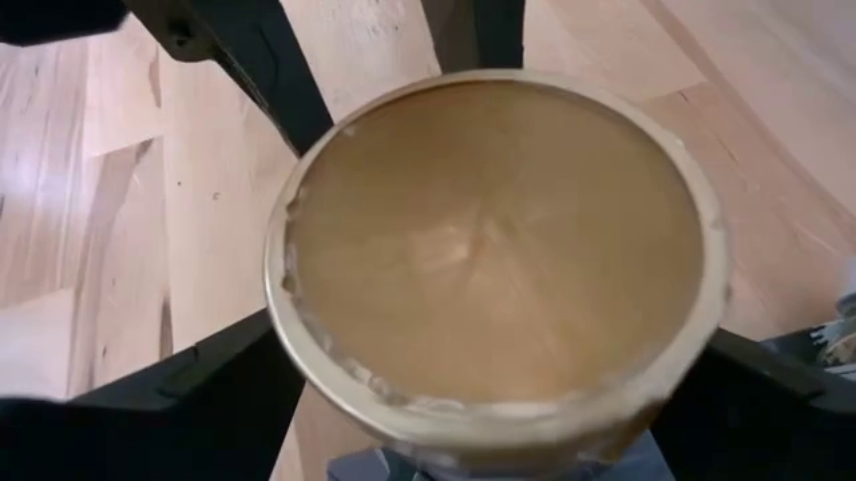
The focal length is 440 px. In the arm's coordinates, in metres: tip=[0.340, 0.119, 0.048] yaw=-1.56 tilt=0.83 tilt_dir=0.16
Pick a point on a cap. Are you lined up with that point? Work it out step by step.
Cap: pixel (495, 241)
Where the gripper would land if lowered straight down: (465, 313)
Gap right in the picture ≈ 0.008 m
Gap up in the picture ≈ 0.003 m
Picture right, in the arm's axes = (cos(yaw), sin(yaw)) = (cos(-1.56), sin(-1.56)) = (0.011, -1.000)
Picture up, in the arm's axes = (-sin(yaw), cos(yaw)) = (1.000, 0.011)
Move = gap right * picture right + gap up * picture up = 0.008 * (0.011, -1.000) + 0.003 * (1.000, 0.011) = (0.003, -0.008) m
New position = tip + move = (0.340, 0.119) + (0.003, -0.008) = (0.343, 0.111) m
Length of the move = sqrt(0.003^2 + (-0.008)^2) = 0.009 m
Lined up (within 0.02 m)? 0.009 < 0.02, so yes
